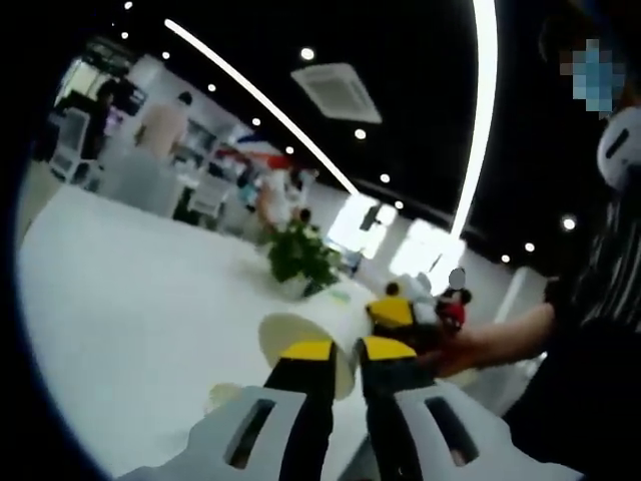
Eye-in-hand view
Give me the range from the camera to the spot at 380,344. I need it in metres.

approx. 0.102 metres

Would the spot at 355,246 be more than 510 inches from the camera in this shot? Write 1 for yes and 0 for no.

0

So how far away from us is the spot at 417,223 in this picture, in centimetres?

approx. 525.7 centimetres

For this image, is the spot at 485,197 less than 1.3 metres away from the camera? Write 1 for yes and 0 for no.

0

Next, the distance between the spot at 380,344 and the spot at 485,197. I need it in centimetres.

approx. 400.7 centimetres

